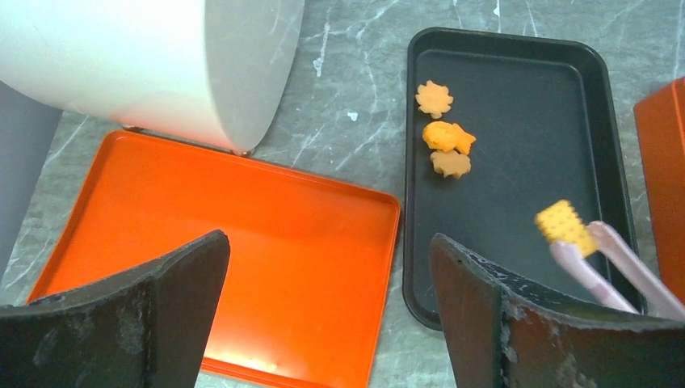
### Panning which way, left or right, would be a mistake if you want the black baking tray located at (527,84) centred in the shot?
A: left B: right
A

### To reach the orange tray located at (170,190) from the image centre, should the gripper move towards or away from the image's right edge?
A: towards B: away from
B

